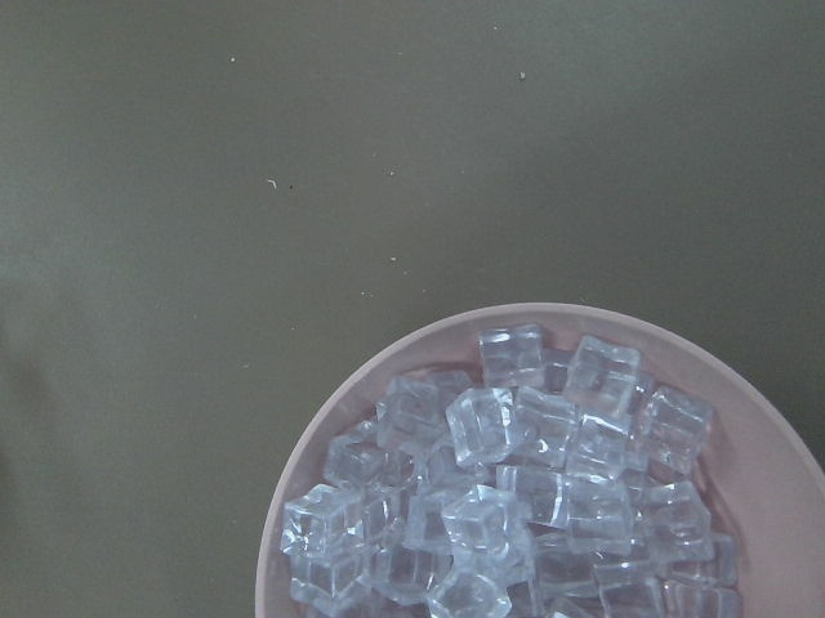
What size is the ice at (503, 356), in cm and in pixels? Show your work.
Physical span: about 2.4 cm
Endpoints: (481, 358), (541, 355)
Apparent span = sqrt((541 - 481)^2 + (358 - 355)^2) = 60 px
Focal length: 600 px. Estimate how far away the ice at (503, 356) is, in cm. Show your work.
Distance = focal length * physical span / apparent span = 600 * 2.4 / 60 = 24.0 cm
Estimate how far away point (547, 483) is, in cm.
23.6
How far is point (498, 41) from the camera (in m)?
0.348
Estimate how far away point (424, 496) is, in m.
0.242
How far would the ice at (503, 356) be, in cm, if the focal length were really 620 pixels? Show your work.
Distance = focal length * physical span / apparent span = 620 * 2.4 / 60 = 24.8 cm
